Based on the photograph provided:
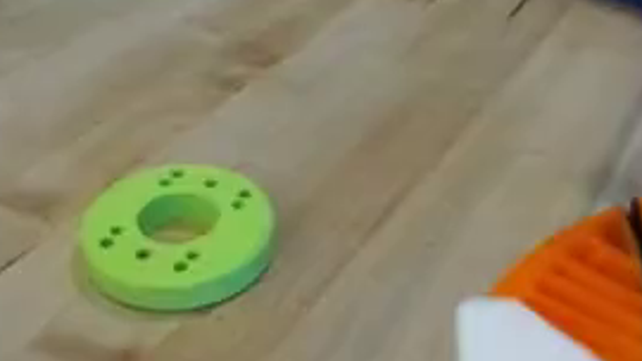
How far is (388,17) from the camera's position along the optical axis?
62.5 cm

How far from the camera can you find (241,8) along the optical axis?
0.632 m

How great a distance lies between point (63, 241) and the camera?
17.02 inches

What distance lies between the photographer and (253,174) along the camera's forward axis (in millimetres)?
474

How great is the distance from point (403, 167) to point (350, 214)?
5.1 cm

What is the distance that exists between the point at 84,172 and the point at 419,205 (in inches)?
7.04

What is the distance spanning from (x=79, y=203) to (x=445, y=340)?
0.202m

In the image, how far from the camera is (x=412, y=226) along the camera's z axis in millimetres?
439

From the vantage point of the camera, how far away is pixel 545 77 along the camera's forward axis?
1.839 ft

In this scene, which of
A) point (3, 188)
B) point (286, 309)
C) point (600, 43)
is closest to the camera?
point (286, 309)

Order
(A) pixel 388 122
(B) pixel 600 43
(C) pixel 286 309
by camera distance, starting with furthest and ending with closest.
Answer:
(B) pixel 600 43
(A) pixel 388 122
(C) pixel 286 309

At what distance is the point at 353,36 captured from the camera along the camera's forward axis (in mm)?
602

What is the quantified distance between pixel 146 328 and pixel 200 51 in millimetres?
248

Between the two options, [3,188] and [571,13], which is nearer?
[3,188]

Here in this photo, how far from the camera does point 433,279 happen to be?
1.342 ft

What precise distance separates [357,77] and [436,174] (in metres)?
0.112

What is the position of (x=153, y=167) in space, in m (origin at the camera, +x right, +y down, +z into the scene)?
(-0.089, -0.007, 0.480)

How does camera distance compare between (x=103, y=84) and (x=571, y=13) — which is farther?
(x=571, y=13)

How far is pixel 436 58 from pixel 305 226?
195 millimetres

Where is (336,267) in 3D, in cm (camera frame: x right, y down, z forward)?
(0.8, 4.2, 41.7)

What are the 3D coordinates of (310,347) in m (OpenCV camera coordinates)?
(-0.004, 0.073, 0.376)

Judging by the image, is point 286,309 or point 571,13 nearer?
point 286,309

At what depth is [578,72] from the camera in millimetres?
567
